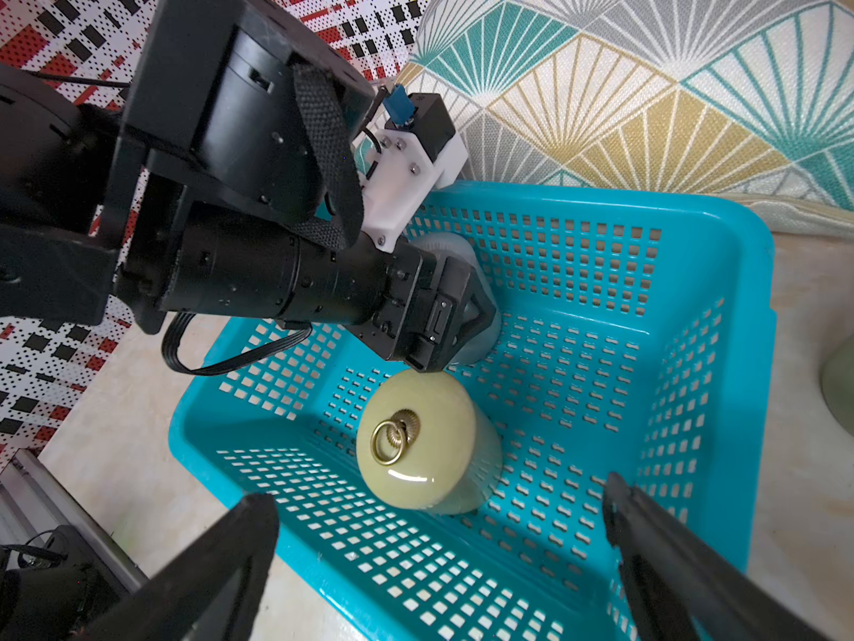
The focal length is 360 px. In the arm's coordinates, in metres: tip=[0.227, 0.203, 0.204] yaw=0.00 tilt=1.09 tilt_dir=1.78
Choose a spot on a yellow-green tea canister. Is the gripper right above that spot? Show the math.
Yellow-green tea canister: pixel (420, 437)
Where the gripper would land: (537, 555)
Gap right in the picture ~ -0.049 m
Gap up in the picture ~ 0.053 m
Picture right, in the arm's axes = (cos(yaw), sin(yaw)) = (cos(0.00), sin(0.00)) = (1.000, 0.000)
Picture up, in the arm's axes = (-sin(yaw), cos(yaw)) = (0.000, 1.000)
Move = gap right * picture right + gap up * picture up = -0.049 * (1.000, 0.000) + 0.053 * (0.000, 1.000) = (-0.049, 0.053) m
Target = tip + move = (0.227, 0.203) + (-0.049, 0.053) = (0.178, 0.256) m
Length of the move = sqrt((-0.049)**2 + 0.053**2) = 0.072 m
Lined up (within 0.02 m)? 0.072 >= 0.02, so no
